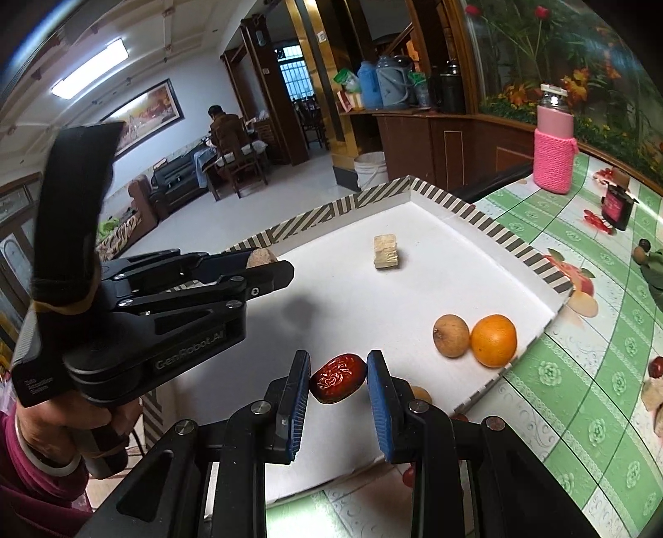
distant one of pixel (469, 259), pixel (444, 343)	Pixel (469, 259)
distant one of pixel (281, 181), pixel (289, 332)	Pixel (281, 181)
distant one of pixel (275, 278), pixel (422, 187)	Pixel (422, 187)
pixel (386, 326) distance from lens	8 inches
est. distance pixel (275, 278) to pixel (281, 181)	124 inches
